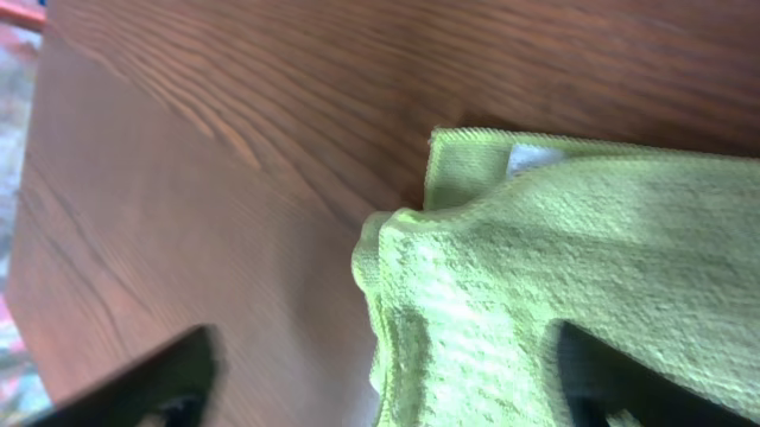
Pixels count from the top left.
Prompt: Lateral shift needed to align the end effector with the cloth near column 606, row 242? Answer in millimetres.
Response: Right 74 millimetres.

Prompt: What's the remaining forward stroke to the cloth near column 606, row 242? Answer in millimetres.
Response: Roughly 37 millimetres.

